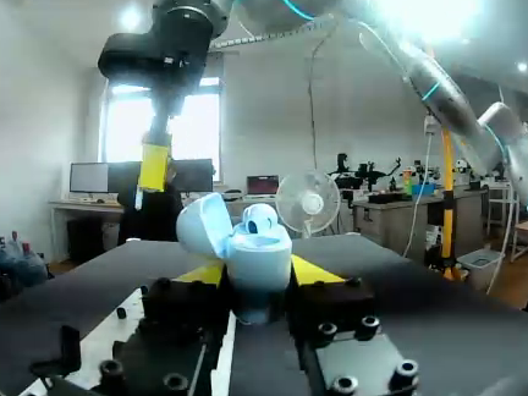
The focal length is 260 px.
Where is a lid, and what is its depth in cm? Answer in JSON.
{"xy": [203, 224], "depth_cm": 10.1}
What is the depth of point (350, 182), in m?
1.725
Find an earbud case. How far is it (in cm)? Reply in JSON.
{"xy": [248, 251], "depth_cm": 9.3}
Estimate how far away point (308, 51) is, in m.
2.957
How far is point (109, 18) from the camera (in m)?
1.906
